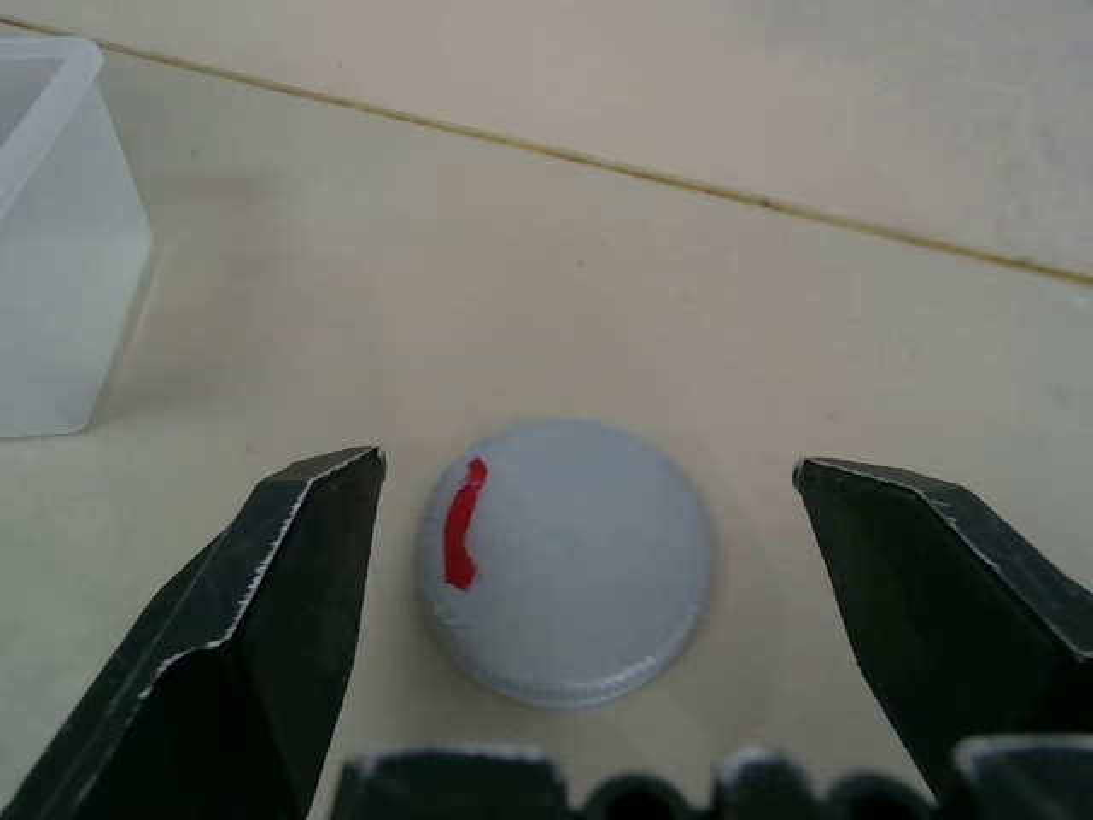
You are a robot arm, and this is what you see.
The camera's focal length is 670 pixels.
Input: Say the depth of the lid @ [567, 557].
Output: 11.4 centimeters
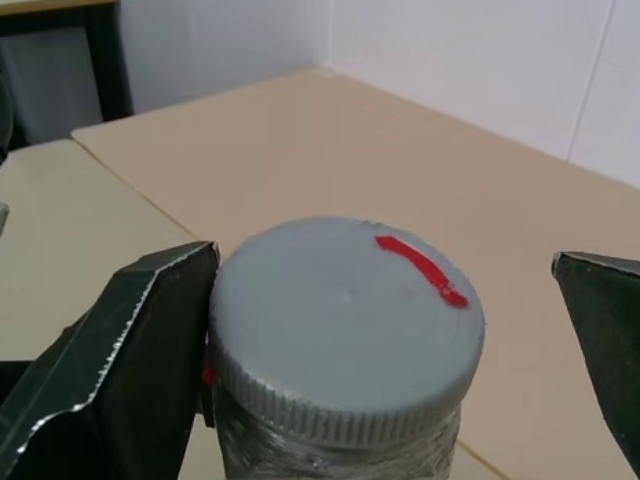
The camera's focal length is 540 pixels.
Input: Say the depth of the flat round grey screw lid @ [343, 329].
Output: 7.9 centimeters
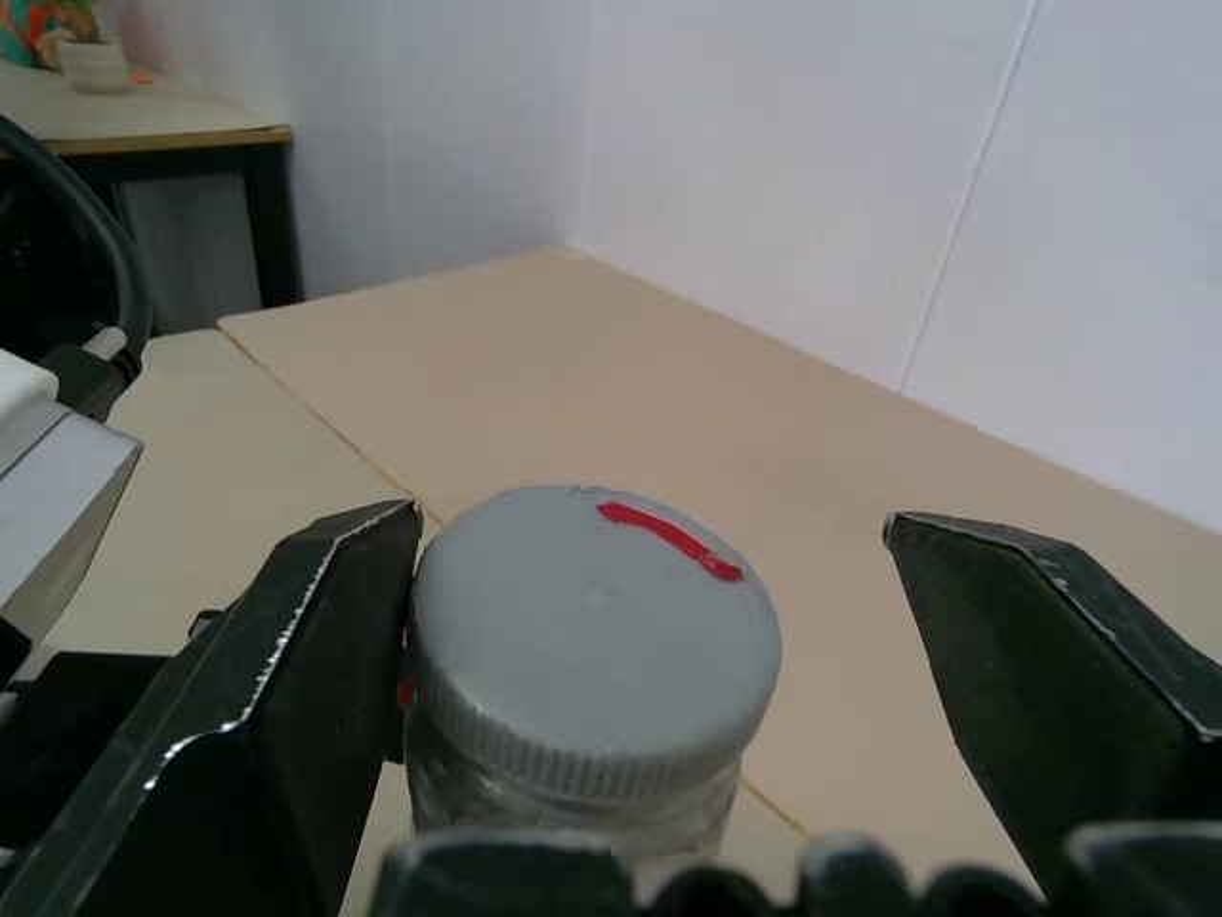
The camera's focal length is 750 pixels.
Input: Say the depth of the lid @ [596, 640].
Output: 7.8 centimeters
